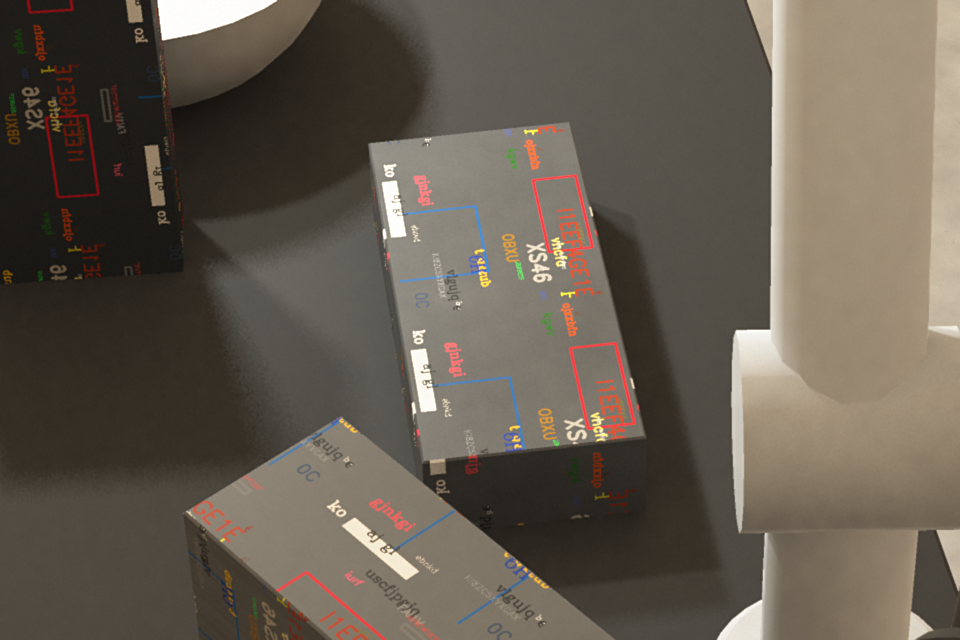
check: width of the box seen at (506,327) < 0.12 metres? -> Yes.
